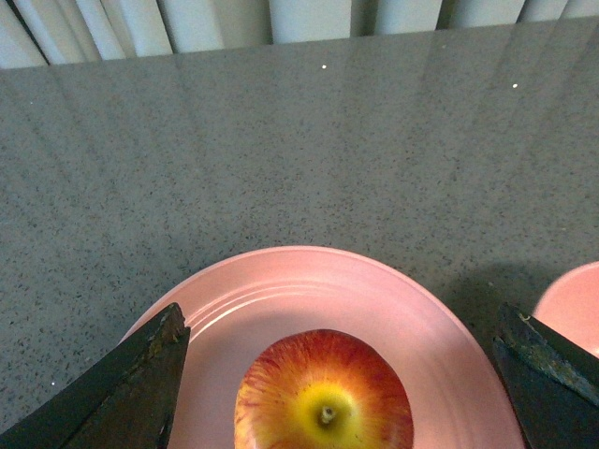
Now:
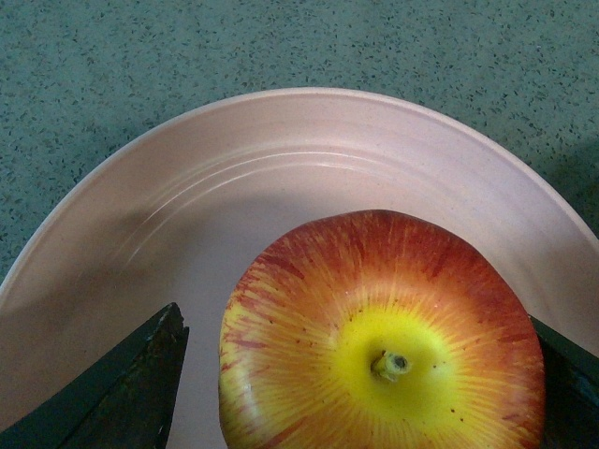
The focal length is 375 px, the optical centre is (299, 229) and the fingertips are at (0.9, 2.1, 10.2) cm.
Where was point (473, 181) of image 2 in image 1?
[399, 303]
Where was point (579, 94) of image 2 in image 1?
[476, 234]
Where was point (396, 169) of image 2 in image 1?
[349, 296]
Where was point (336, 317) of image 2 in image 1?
[296, 388]
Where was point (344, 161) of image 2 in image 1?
[316, 291]
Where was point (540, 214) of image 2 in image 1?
[441, 324]
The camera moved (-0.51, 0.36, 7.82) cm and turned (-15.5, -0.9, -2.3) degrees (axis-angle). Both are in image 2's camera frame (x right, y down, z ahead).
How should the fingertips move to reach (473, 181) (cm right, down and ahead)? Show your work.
Same point in image 1: (399, 303)
Lens distortion: small
With the camera's turn undone = (399, 303) rotated by (15.5, 0.9, 2.3) degrees = (403, 205)
Shift in x = 403 − 473 = -70 px
Pixels from centre = 403 − 299 = 104 px
Depth = (focal length × move right − pixels from centre × move ahead) / shift = (375 × (-0.51) − 104 × 7.82) / (-70) = (-191.25 − 813.28) / (-70) = -1004.53 / (-70) = 14.4 cm
Right of the camera = (x − centre x) × depth / focal length = (473 − 299) × 14.4 / 375 = 6.7 cm
Down from the camera = (y − centre y) × depth / focal length = (181 − 229) × 14.4 / 375 = -1.8 cm
From the fingertips = (right, down, depth) − fingertips = (6.7, -1.8, 14.4) − (0.9, 2.1, 10.2) = (5.8, -3.9, 4.2) cm
Between the fingers? no
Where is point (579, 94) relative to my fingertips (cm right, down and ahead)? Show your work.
Same point in image 1: (476, 234)
Lens distortion: small
With the camera's turn undone = (476, 234) rotated by (15.5, 0.9, 2.3) degrees = (491, 138)
Shift in x = 491 − 579 = -88 px
Pixels from centre = 491 − 299 = 192 px
Depth = (focal length × move right − pixels from centre × move ahead) / shift = (375 × (-0.51) − 192 × 7.82) / (-88) = (-191.25 − 1501.44) / (-88) = -1692.69 / (-88) = 19.2 cm
Right of the camera ≈ 14.6 cm
Down from the camera ≈ -7.0 cm
From the fingertips = (right, down, depth) − fingertips = (14.6, -7.0, 19.2) − (0.9, 2.1, 10.2) = (13.7, -9.1, 9.0) cm
Between the fingers? no
